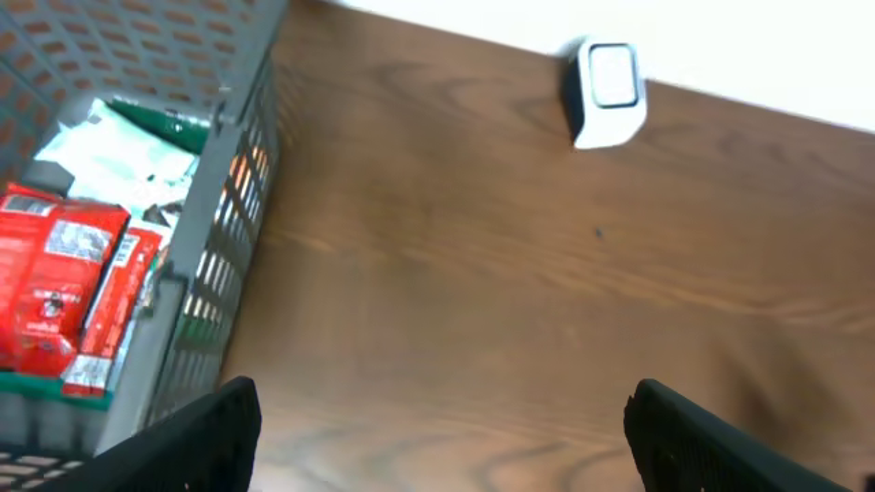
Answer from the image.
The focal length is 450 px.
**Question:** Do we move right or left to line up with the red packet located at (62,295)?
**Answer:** left

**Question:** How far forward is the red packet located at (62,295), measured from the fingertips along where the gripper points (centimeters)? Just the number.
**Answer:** 24.7

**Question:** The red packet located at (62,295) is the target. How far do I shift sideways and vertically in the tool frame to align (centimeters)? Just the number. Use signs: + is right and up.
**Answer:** -32.4, -13.1

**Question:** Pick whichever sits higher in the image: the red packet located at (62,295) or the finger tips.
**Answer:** the red packet located at (62,295)

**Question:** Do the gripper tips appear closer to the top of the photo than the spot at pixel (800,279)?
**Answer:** no

